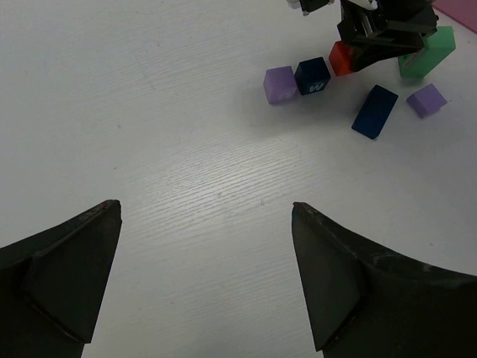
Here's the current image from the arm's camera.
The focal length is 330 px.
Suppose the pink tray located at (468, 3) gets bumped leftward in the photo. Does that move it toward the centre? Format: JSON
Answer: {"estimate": "yes"}
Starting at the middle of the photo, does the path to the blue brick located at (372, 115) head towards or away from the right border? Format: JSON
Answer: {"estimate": "towards"}
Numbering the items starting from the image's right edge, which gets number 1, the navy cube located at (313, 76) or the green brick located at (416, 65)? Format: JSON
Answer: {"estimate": "the green brick"}
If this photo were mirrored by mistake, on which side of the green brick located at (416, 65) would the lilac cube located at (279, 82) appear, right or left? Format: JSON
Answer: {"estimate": "right"}
